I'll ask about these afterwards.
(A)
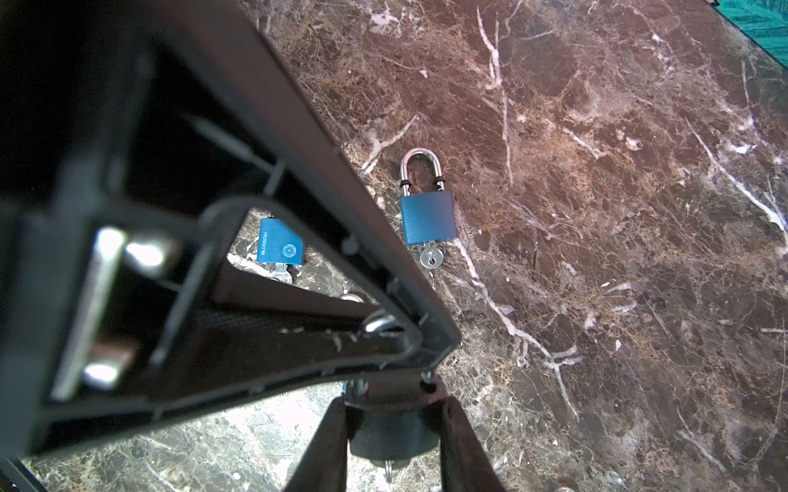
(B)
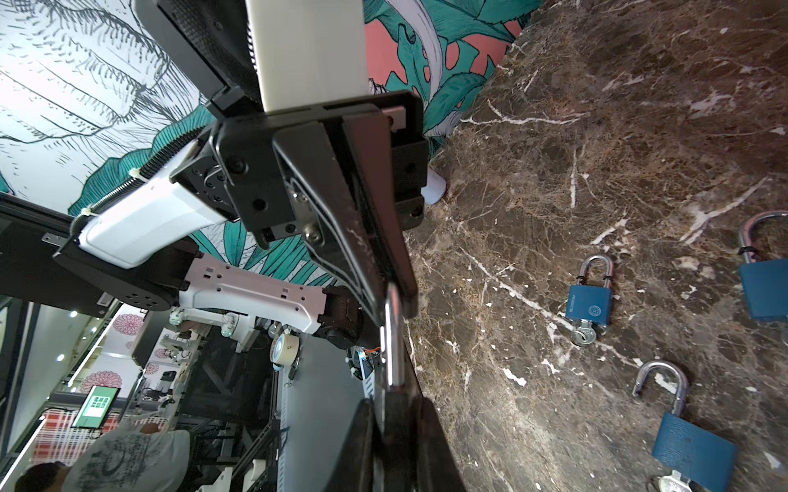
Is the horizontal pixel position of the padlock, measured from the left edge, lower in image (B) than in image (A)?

no

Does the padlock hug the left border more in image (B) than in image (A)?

no

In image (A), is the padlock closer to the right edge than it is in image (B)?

no

